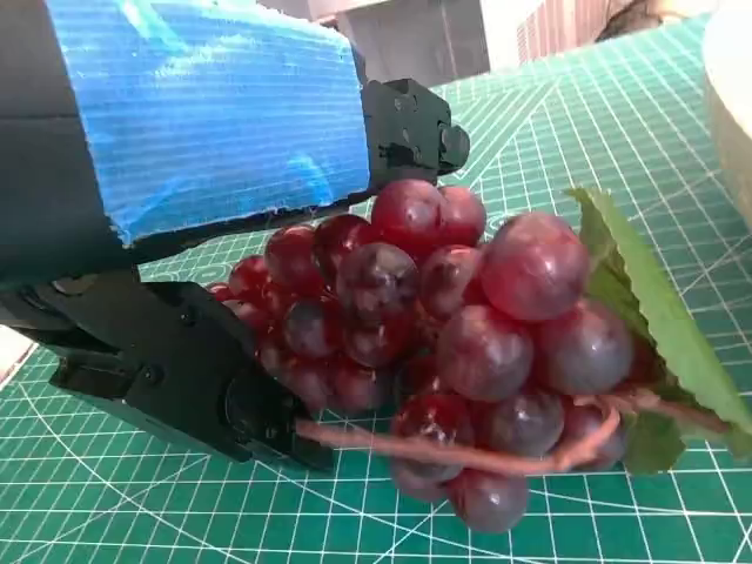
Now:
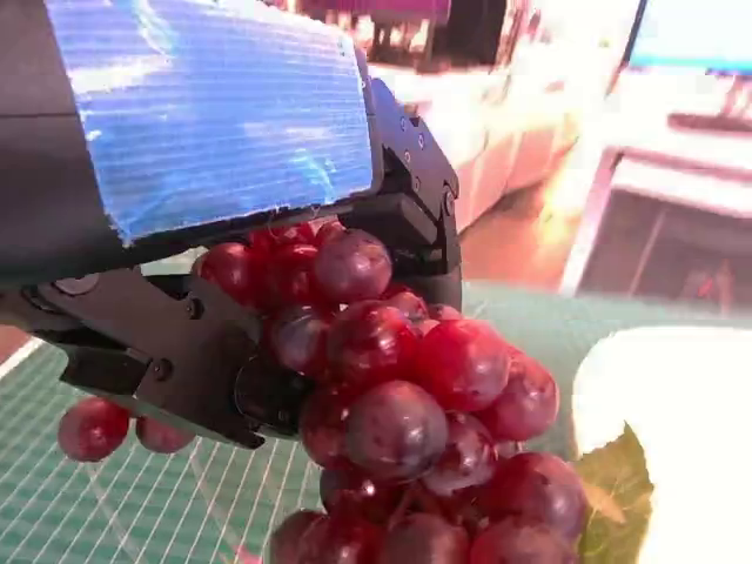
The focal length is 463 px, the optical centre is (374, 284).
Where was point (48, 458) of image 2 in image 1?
hidden
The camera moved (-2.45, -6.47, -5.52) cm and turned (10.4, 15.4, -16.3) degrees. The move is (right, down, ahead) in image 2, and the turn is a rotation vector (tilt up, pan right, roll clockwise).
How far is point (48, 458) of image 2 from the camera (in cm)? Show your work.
Match in image 1: hidden, so can't triangulate
Depth ≈ 21.7 cm
